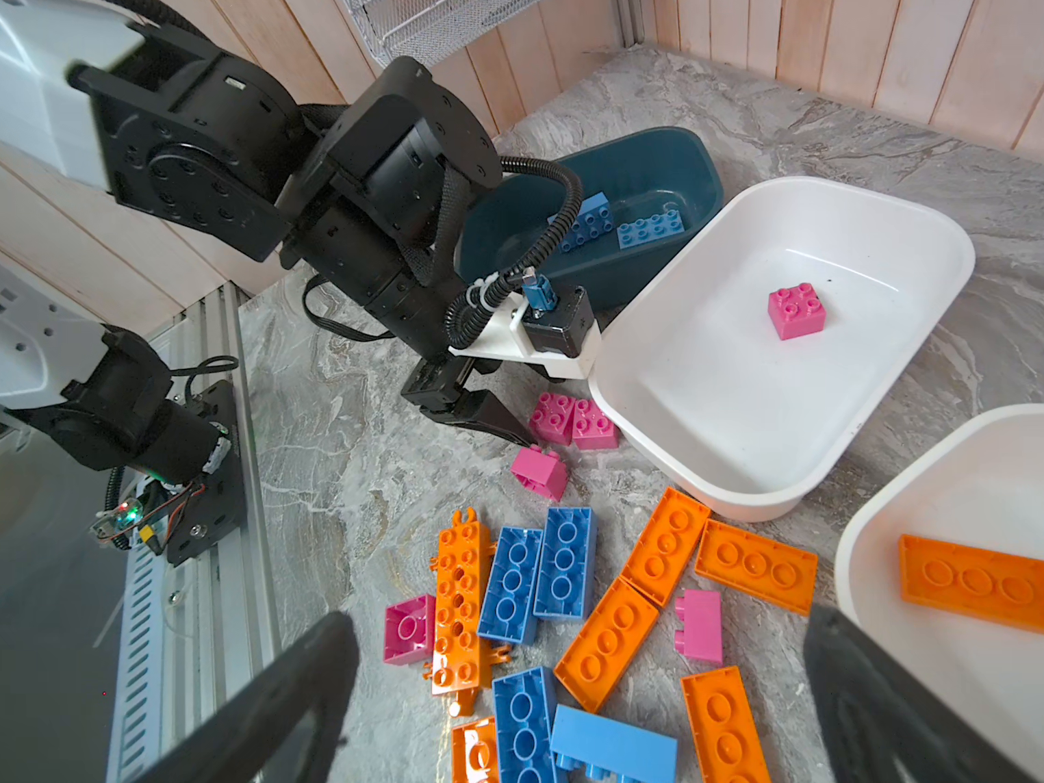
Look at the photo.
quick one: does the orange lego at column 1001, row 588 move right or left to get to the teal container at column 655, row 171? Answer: left
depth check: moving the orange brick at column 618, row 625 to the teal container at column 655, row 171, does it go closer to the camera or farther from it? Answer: farther
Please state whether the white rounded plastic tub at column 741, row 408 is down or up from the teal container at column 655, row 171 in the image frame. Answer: down
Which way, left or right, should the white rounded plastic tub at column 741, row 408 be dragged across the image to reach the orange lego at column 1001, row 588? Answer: right
